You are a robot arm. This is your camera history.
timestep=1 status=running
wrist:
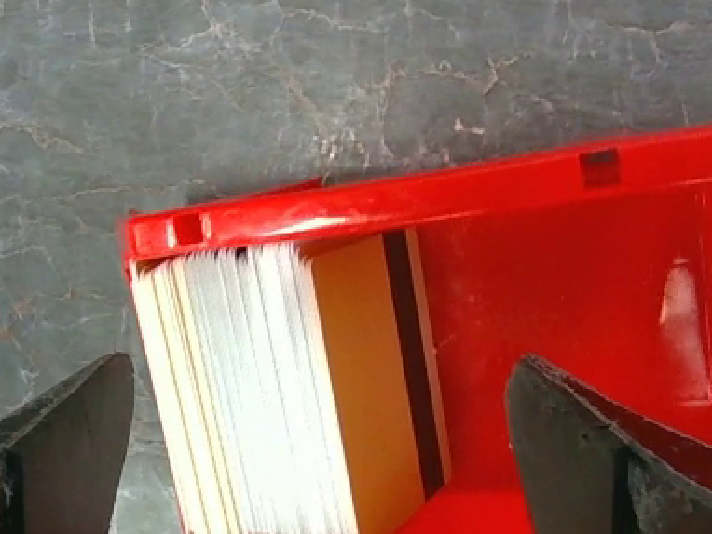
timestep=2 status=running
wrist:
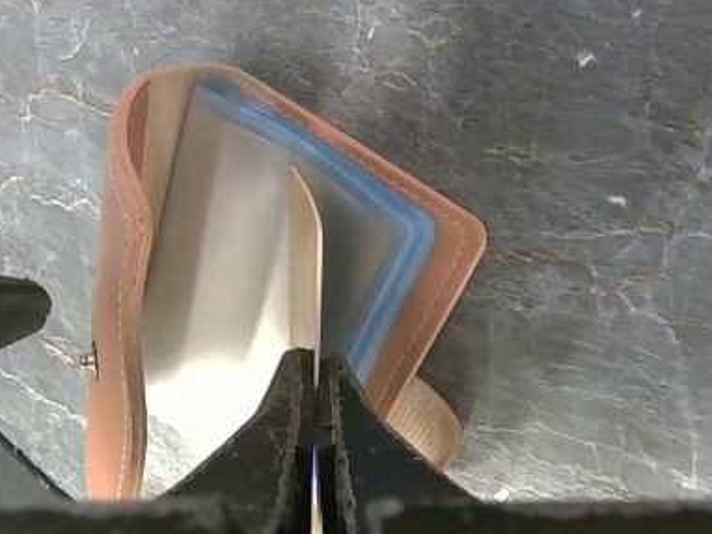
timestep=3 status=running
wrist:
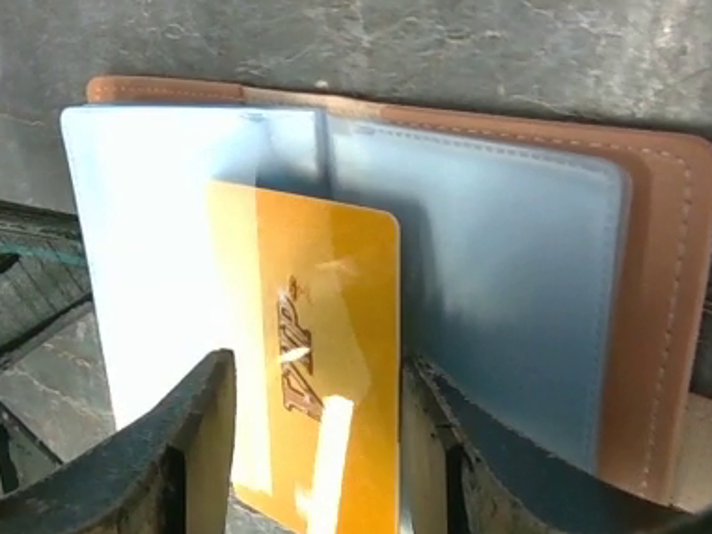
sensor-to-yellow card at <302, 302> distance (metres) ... 0.15
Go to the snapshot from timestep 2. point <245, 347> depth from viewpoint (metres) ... 0.18
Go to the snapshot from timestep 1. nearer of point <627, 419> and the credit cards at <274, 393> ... point <627, 419>
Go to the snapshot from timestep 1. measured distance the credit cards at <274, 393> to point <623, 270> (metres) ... 0.11
